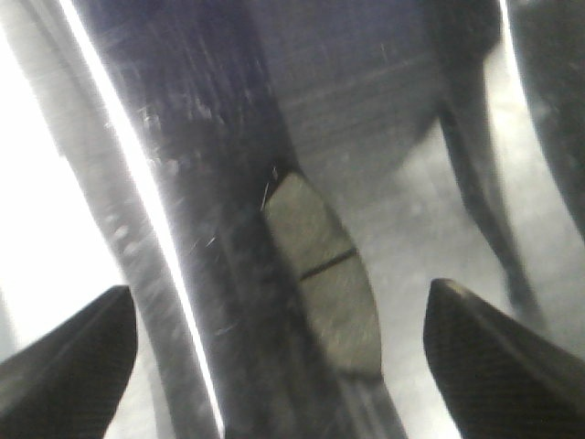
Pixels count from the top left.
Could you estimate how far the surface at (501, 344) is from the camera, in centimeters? 8.5 centimeters from the camera.
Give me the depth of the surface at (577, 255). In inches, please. Depth: 9.5 inches.
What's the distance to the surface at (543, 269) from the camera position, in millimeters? It's about 240 millimeters away.
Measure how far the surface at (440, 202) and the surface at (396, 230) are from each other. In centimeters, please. Straight line: 2.9 centimeters.
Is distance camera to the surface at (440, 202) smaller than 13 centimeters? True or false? false
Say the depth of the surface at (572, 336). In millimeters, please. The depth is 235 millimeters.
